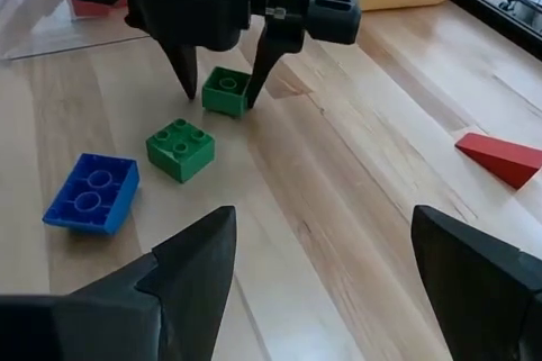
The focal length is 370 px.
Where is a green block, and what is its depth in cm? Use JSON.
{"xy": [182, 146], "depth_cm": 23.8}
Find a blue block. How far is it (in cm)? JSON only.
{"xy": [89, 207], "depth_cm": 20.2}
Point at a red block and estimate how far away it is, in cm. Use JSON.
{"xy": [512, 160], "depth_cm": 28.3}
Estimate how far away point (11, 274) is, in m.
0.187
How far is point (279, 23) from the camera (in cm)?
24.1
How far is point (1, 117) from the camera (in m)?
0.257
